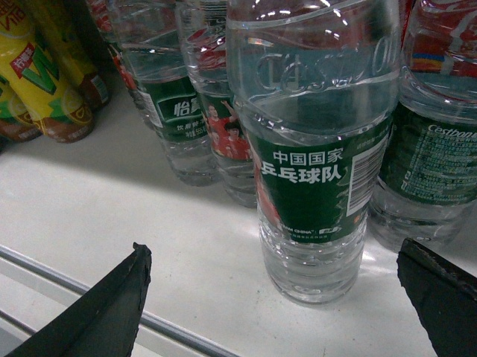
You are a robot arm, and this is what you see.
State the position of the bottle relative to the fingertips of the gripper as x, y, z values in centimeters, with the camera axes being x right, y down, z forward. 1.5, -3.1, -0.4
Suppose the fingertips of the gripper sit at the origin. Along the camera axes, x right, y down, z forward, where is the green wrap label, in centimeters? 8.6, -3.5, 5.1
